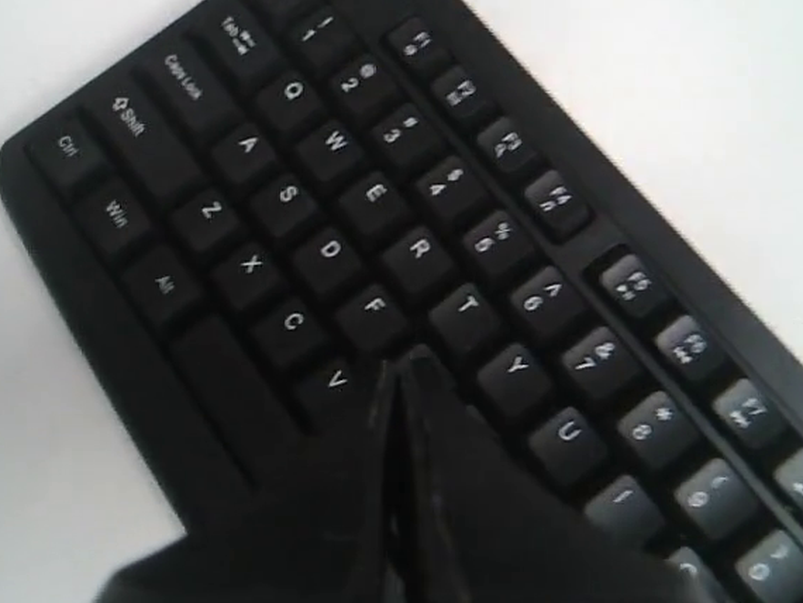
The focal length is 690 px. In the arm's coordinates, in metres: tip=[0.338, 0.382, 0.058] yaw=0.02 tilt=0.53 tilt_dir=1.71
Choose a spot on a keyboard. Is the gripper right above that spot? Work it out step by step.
Keyboard: at (331, 195)
Spot straight below the gripper: (403, 424)
Error right in the image ≈ -0.020 m
Error up in the image ≈ 0.058 m
Image right, in the arm's axes = (cos(yaw), sin(yaw)) = (cos(0.02), sin(0.02)) = (1.000, 0.020)
Image up, in the arm's axes = (-sin(yaw), cos(yaw)) = (-0.020, 1.000)
Move = error right · image right + error up · image up = -0.020 · (1.000, 0.020) + 0.058 · (-0.020, 1.000) = (-0.021, 0.058) m
Goal = tip + move = (0.338, 0.382) + (-0.021, 0.058) = (0.317, 0.440) m
Length of the move = √((-0.021)² + 0.058²) = 0.062 m
Lined up (within 0.02 m)? 0.062 ≥ 0.02, so no
